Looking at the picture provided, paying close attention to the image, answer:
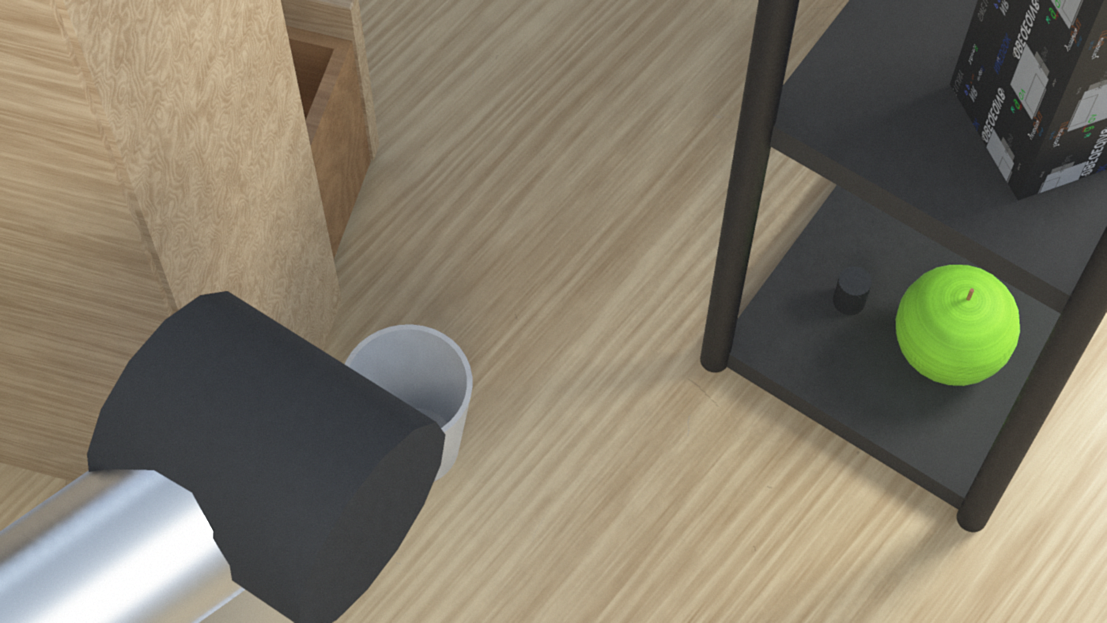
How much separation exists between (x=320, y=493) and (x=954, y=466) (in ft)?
1.774

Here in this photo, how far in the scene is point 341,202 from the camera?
1140 mm

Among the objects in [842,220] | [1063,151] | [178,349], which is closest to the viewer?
[178,349]

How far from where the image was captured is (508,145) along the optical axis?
1201mm

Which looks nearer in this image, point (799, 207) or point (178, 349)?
point (178, 349)

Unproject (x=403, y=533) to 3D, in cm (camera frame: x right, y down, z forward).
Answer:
(-5.6, 8.3, 71.3)

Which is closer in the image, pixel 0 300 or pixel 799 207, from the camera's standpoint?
pixel 0 300

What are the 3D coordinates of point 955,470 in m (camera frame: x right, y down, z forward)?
(0.229, 0.090, 1.080)

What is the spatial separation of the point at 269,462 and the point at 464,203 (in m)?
0.553

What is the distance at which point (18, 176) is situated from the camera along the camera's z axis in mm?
765

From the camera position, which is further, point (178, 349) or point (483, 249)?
point (483, 249)

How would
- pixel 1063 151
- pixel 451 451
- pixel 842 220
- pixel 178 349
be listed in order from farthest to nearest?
pixel 842 220, pixel 451 451, pixel 1063 151, pixel 178 349

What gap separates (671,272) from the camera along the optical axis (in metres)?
1.159

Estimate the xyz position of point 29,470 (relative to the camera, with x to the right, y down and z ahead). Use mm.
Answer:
(-303, 92, 1097)

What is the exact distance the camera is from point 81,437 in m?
1.023

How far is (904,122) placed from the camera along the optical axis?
0.898 m

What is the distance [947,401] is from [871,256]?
0.103 m

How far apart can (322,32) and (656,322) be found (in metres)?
0.263

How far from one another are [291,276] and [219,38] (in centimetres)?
23.1

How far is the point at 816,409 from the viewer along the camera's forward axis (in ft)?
3.608

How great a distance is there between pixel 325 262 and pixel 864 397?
1.055 ft

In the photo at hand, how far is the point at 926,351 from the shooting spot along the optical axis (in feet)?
3.494

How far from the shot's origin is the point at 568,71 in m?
1.227
